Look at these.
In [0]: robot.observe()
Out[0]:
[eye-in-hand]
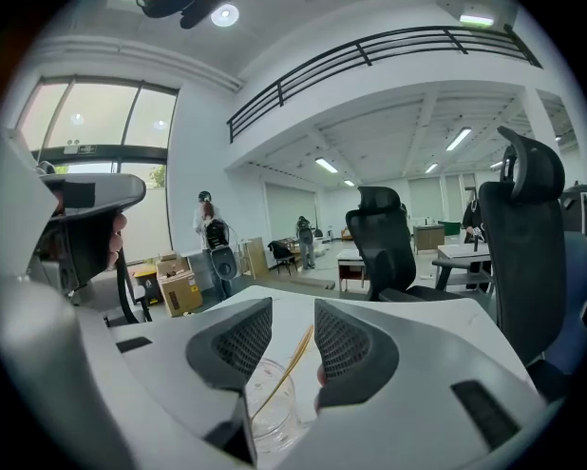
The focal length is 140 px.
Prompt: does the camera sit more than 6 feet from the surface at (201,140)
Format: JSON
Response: {"answer": true}

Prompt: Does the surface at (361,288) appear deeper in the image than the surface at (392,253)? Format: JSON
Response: {"answer": true}

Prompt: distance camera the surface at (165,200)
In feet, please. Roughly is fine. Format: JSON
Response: {"answer_ft": 7}

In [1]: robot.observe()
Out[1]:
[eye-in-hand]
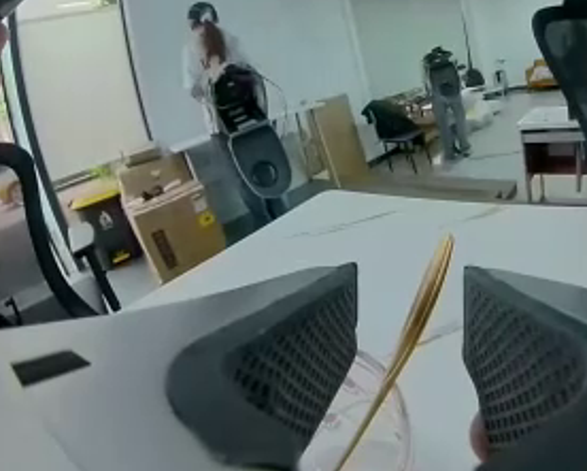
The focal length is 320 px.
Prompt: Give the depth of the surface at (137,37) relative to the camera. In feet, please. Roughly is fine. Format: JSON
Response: {"answer_ft": 7}

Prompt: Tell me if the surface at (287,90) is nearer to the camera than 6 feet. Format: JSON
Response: {"answer": false}

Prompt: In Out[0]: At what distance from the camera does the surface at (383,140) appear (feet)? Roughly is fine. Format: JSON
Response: {"answer_ft": 8}

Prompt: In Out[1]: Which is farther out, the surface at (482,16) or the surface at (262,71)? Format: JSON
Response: {"answer": "surface at (482,16)"}

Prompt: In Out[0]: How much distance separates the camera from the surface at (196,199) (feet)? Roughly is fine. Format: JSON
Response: {"answer_ft": 8}

